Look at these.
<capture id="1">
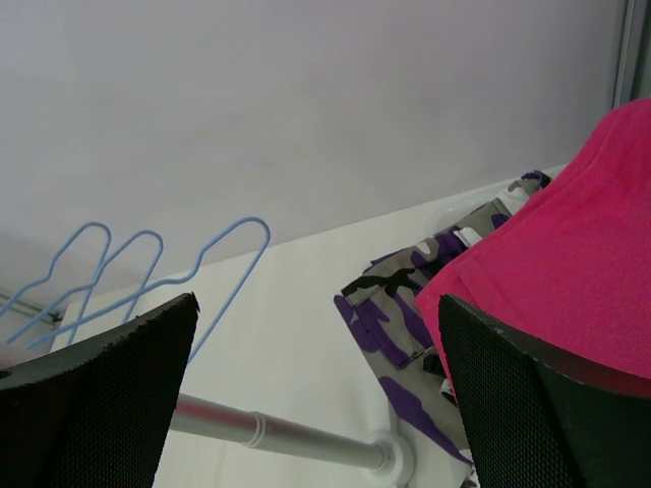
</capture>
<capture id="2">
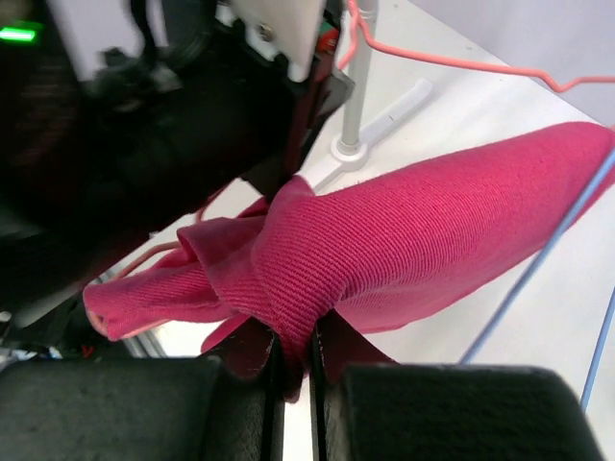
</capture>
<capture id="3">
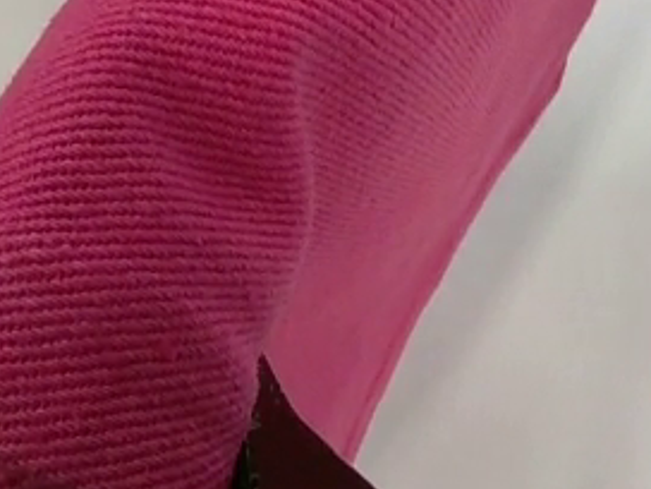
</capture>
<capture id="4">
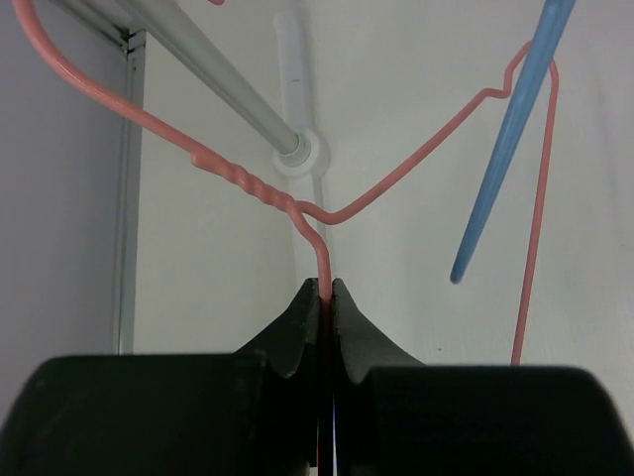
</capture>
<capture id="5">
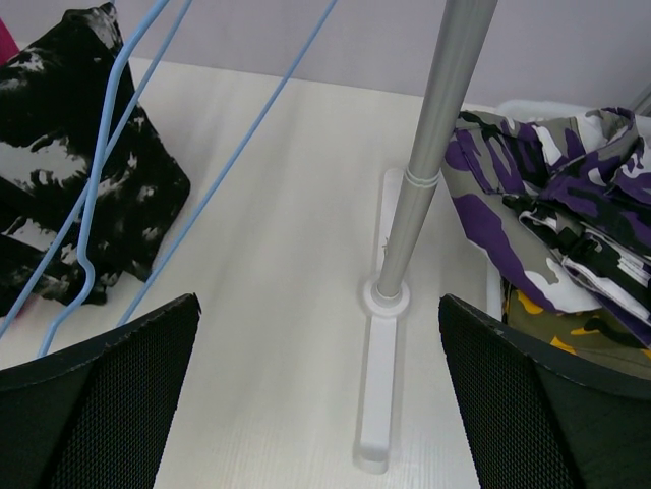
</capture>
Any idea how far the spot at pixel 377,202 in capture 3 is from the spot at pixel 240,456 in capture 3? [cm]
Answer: Roughly 4.4 cm.
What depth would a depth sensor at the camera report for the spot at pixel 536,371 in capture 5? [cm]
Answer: Its depth is about 8.2 cm.
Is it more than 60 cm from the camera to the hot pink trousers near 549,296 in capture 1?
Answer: No.
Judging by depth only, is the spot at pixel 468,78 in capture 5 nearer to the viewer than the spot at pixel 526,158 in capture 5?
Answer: Yes.
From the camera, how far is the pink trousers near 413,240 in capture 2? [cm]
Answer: About 11.9 cm from the camera.
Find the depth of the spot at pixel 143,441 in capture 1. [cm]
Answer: Its depth is about 10.5 cm.
